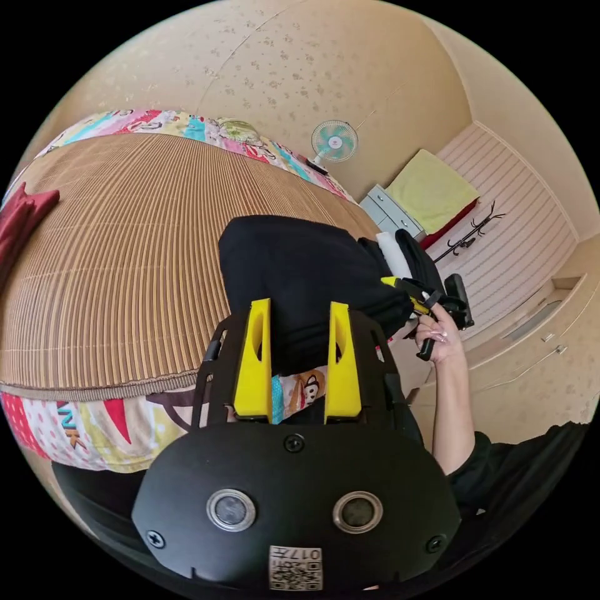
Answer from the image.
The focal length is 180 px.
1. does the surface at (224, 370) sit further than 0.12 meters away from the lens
no
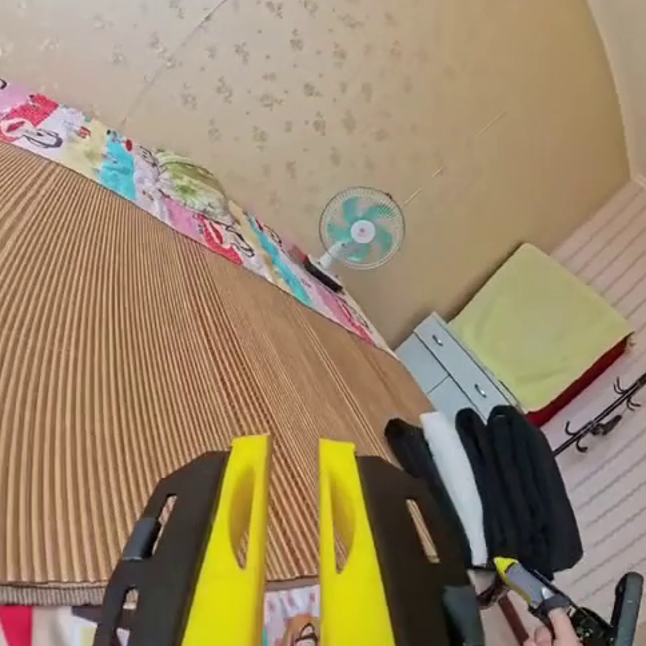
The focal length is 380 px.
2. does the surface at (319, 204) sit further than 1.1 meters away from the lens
yes
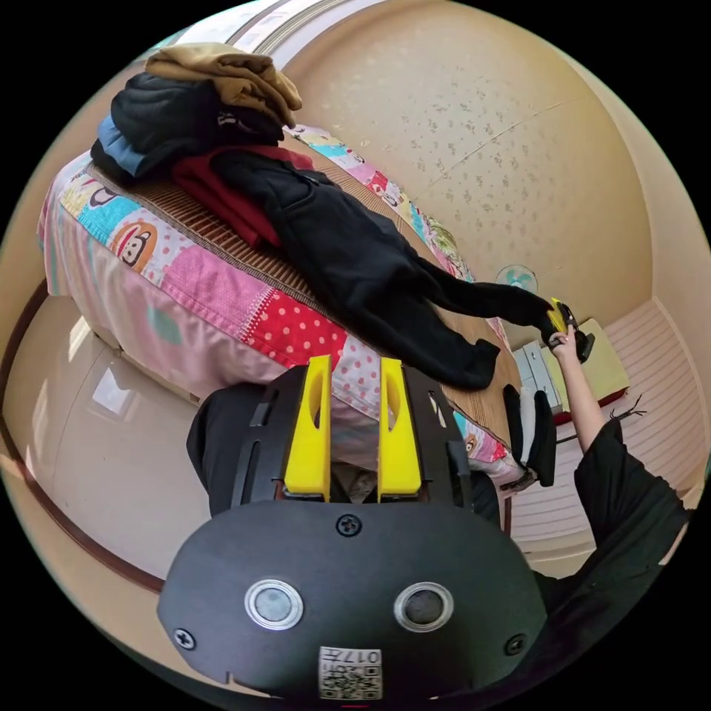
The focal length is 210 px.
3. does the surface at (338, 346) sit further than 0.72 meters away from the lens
no
